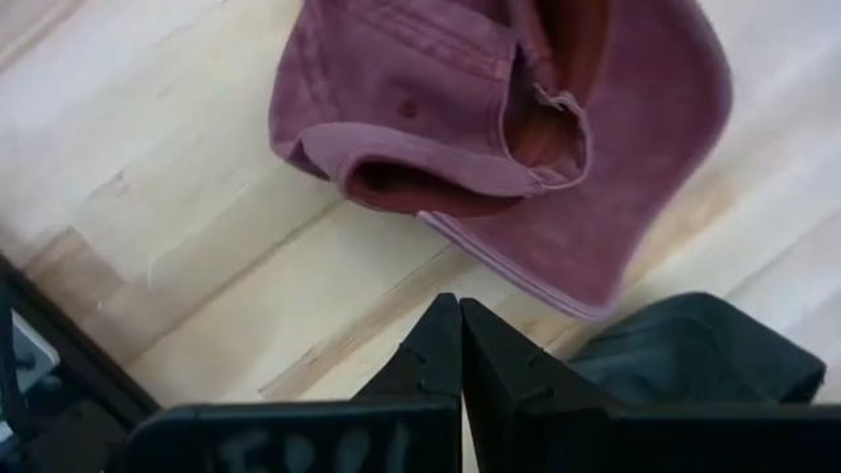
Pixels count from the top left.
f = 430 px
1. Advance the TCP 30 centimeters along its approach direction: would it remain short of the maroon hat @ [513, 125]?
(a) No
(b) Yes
(a)
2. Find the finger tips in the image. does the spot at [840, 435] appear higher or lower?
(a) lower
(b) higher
(a)
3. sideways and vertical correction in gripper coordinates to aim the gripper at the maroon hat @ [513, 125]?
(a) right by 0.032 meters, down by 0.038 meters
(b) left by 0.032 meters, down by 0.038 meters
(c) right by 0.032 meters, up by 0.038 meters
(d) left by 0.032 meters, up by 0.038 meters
(c)
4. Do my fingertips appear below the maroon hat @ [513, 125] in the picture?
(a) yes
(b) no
(a)
